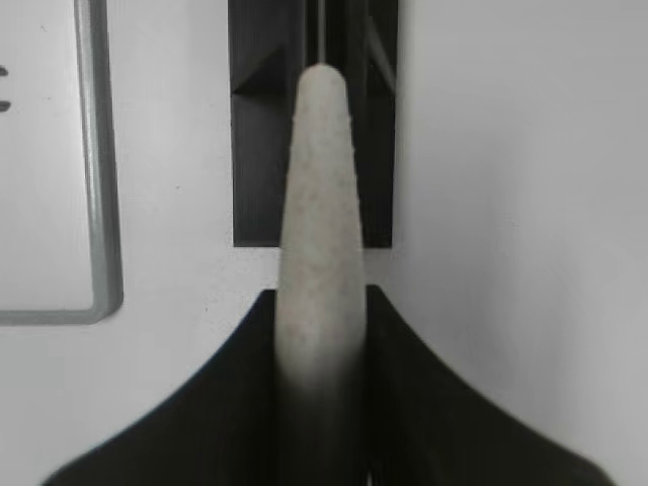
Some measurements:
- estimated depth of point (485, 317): 25.9 centimetres
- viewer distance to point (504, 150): 24.4 centimetres
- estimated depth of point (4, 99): 22.2 centimetres
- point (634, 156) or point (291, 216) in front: point (291, 216)
